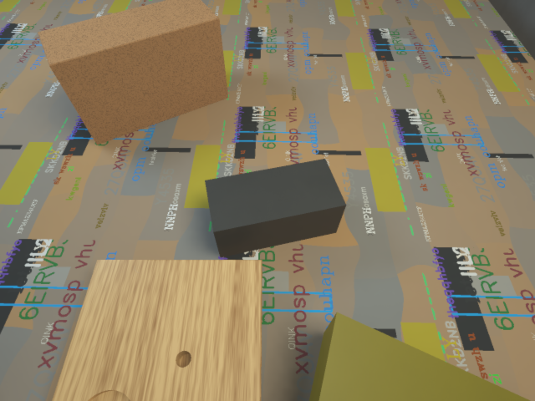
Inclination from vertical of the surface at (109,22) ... 90 degrees
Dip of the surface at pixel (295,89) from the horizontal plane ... 0 degrees
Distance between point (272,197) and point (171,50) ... 7.6 inches
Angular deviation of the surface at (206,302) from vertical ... 90 degrees
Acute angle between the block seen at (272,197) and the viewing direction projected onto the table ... 76 degrees
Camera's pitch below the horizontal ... 55 degrees
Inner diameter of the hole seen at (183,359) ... 0.4 inches
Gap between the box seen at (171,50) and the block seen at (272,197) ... 5.7 inches
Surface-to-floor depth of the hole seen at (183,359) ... 0.5 inches
